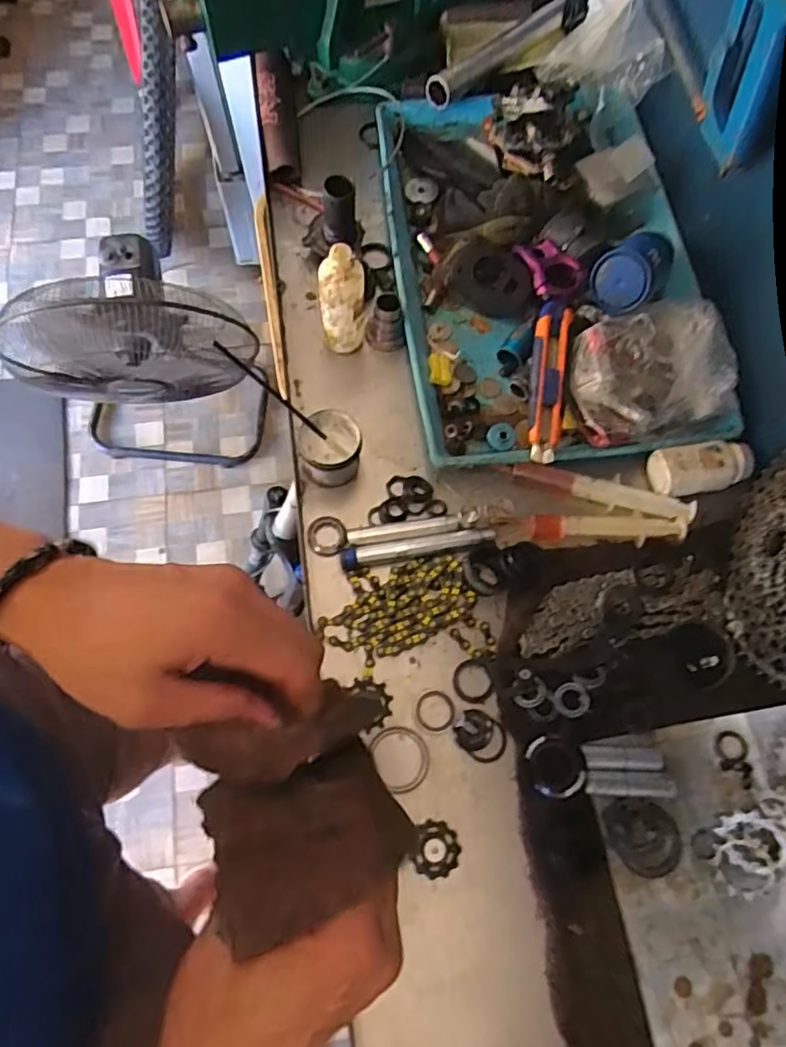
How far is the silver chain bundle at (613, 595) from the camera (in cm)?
52.9
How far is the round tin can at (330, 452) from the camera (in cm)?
54.8
